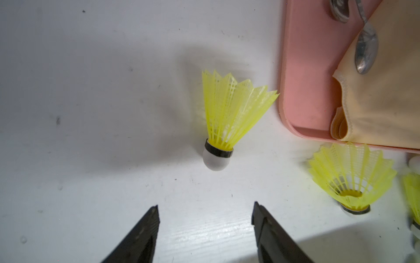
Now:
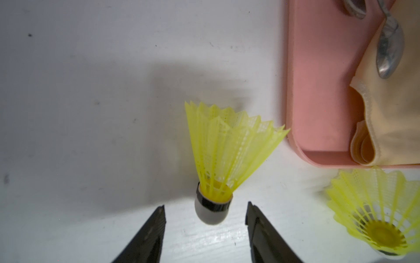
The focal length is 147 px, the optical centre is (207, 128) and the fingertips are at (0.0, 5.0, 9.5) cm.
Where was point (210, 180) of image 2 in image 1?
[218, 130]
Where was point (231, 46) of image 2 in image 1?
[238, 35]
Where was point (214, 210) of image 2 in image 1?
[220, 156]
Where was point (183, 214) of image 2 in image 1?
[192, 166]
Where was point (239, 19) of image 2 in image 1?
[246, 15]
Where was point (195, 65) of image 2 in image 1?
[209, 48]
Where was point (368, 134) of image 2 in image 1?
[344, 115]
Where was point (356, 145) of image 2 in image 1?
[335, 126]
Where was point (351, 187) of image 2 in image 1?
[329, 161]
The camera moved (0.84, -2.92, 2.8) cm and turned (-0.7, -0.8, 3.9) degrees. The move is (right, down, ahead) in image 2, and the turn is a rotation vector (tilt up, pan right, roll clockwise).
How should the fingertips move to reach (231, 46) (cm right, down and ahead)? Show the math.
In image 1: (238, 35)
Lens distortion: small, but non-square pixels can throw off triangulation
Depth ~ 12.0 cm
Right of the camera ~ 1.9 cm
Down from the camera ~ -6.3 cm
Offset = (right, down, depth) - fingertips = (1.9, -6.3, 12.0) - (0.0, 5.0, 9.5) = (1.9, -11.3, 2.5) cm
Is that point where the fingertips would close? no
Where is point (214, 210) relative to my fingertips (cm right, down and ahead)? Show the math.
In image 1: (220, 156)
Lens distortion: small
With the camera's turn undone = (220, 156) rotated by (0.7, 0.8, -3.9) degrees = (224, 153)
Disparity in y = 153 - 210 = -57 px
Pixels from centre = 153 - 128 = 25 px
Depth = (focal length * move down - pixels from centre * move ahead) / disparity = (147 * (-2.92) - 25 * 2.8) / (-57) = (-429.24 - 70) / (-57) = -499.24 / (-57) = 8.8 cm
Right of the camera ~ 0.4 cm
Down from the camera ~ 4.6 cm
Offset = (right, down, depth) - fingertips = (0.4, 4.6, 8.8) - (0.0, 5.0, 9.5) = (0.4, -0.4, -0.7) cm
Is that point where the fingertips would close? yes
